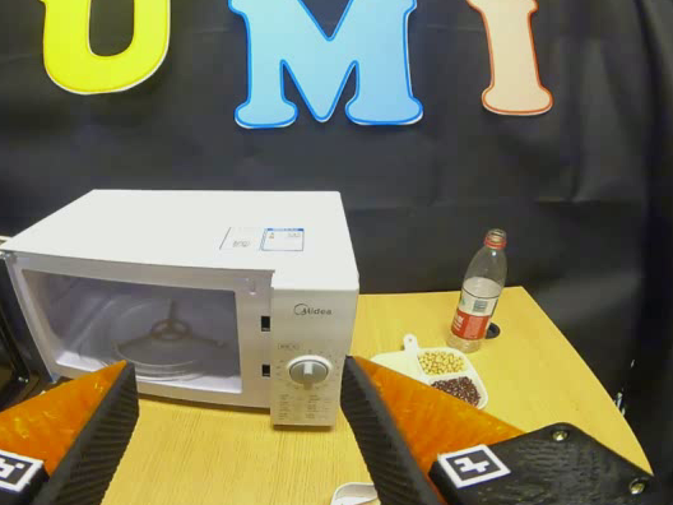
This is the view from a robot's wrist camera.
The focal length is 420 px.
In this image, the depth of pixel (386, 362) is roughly 58.2cm.
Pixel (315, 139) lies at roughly 71.6cm from the camera.
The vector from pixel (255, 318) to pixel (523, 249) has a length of 65.2cm.
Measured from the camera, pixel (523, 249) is 82.8cm away.
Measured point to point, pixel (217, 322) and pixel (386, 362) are 26.9cm apart.
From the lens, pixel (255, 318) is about 41.0cm away.
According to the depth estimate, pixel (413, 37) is 65.0cm from the camera.
